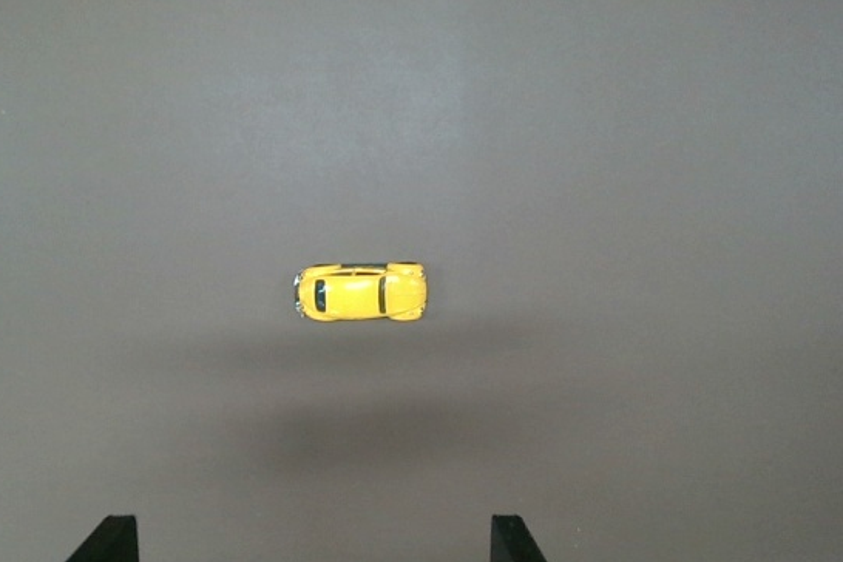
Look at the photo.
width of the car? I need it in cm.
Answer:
4.4 cm
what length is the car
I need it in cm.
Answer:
10.7 cm
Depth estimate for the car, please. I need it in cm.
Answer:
47.7 cm
